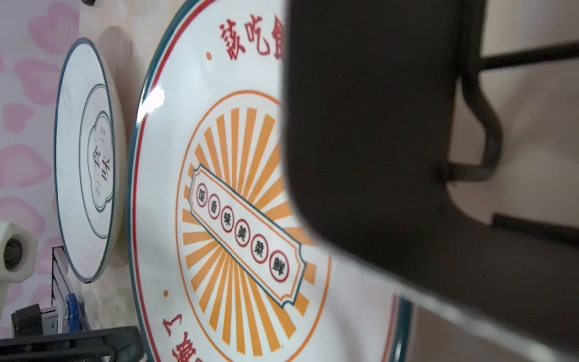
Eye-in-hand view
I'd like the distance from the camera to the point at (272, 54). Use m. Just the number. 0.140
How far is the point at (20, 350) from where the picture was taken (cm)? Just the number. 15.4
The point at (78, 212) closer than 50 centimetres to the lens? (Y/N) Y.
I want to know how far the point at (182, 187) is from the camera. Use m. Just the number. 0.197
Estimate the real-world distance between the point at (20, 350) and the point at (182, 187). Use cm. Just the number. 10.4
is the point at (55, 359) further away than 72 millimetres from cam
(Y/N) Y.
